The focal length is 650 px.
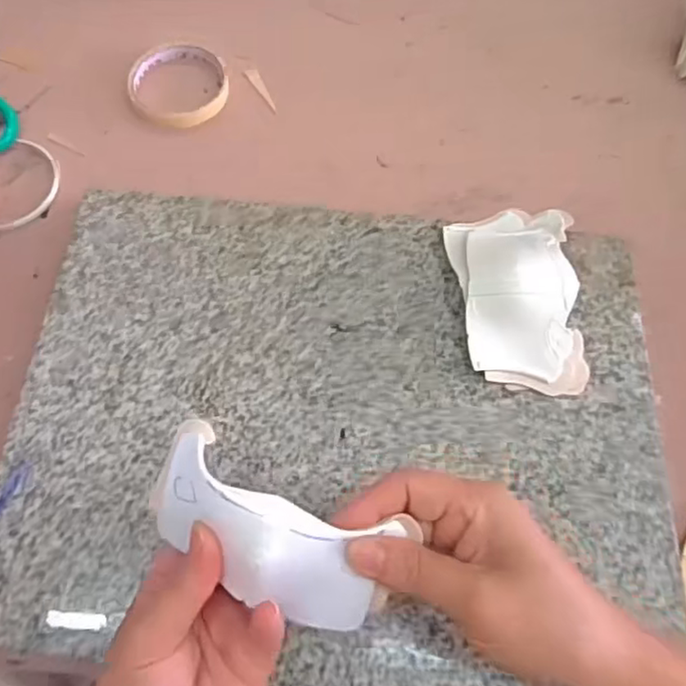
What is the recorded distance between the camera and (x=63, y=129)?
1.667 feet

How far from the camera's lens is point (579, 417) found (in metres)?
0.425

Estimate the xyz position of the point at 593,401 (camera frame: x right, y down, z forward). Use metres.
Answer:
(0.152, 0.031, 0.429)

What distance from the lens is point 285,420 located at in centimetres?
41.1

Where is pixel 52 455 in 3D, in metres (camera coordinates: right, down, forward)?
(-0.179, 0.066, 0.390)

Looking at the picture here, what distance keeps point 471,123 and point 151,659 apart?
1.414 feet

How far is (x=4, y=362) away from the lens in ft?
1.408

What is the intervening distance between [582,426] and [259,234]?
243mm

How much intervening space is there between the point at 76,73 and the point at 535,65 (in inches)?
16.09

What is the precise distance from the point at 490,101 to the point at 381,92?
9.1 cm

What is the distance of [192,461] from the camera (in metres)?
0.299

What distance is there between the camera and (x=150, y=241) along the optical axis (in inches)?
17.76

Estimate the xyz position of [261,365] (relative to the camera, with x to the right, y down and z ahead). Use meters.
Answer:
(-0.056, 0.011, 0.422)

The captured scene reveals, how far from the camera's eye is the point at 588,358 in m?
0.441

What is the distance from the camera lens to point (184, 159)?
0.516 metres

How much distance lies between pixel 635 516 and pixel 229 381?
0.250 meters

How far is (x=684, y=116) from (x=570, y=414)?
1.006 ft

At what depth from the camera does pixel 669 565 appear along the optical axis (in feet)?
1.309
